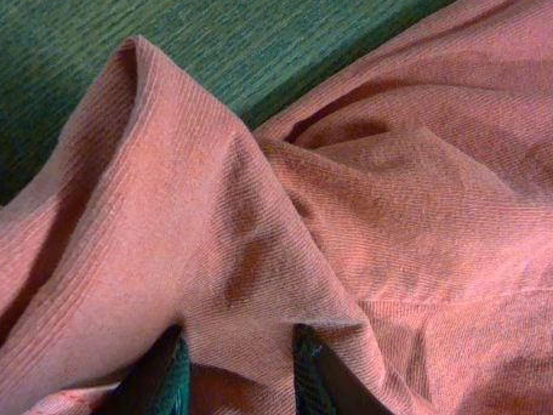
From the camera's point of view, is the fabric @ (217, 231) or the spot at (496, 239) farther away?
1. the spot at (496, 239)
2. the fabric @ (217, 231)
1
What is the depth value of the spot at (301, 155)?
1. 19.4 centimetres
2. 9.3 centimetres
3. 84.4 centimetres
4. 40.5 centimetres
2
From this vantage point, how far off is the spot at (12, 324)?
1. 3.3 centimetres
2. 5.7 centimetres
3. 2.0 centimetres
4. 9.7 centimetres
2
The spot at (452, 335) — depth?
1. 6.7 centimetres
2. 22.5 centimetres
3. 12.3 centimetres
3
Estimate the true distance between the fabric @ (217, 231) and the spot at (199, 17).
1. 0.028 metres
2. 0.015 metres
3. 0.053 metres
3
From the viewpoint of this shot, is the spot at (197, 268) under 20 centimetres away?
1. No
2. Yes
2
